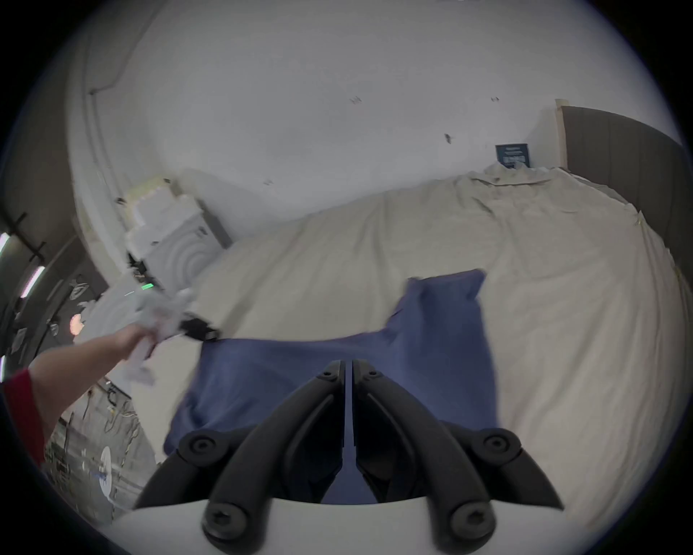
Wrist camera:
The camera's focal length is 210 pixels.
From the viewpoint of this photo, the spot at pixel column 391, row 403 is 6.6 cm away.
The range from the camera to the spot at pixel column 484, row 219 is 42.3 cm.
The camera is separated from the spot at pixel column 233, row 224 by 136.4 cm.
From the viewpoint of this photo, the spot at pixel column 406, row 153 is 78.7 cm away.
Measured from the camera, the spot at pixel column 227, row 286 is 69.2 cm away.
